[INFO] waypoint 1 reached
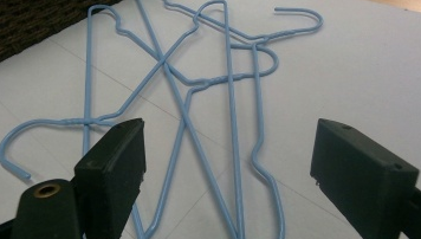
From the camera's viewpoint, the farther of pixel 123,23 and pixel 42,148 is pixel 123,23.
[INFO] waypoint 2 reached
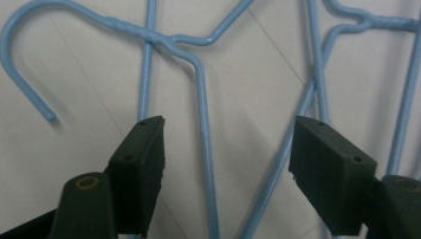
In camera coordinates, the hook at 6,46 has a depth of 12.8 centimeters.
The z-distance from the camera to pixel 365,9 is 14.4 centimeters.
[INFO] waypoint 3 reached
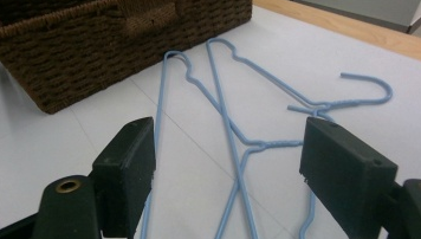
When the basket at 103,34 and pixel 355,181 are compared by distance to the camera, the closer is pixel 355,181.
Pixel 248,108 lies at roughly 31.1 centimeters from the camera.
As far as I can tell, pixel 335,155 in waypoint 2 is 7.1 centimeters from the camera.
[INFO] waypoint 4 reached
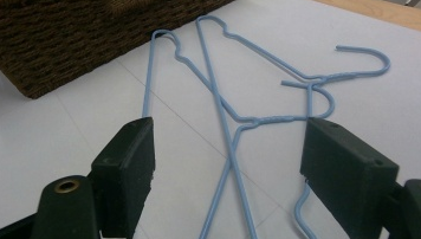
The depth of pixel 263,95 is 28.2 centimeters.
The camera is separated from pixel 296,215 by 19.0 centimeters.
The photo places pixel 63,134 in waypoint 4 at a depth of 27.9 centimeters.
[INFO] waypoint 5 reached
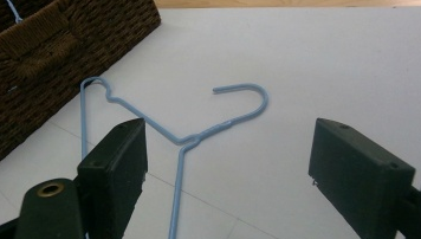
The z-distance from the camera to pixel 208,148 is 23.3 centimeters.
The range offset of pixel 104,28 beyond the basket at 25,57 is 7.2 centimeters.
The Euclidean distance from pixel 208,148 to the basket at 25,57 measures 24.8 centimeters.
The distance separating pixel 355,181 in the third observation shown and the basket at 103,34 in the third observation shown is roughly 33.4 centimeters.
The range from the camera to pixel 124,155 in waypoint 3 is 7.5 centimeters.
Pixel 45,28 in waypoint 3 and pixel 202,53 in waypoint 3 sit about 21.3 centimeters from each other.
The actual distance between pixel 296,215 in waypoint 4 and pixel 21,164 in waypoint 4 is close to 26.7 centimeters.
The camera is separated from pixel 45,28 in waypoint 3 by 28.5 centimeters.
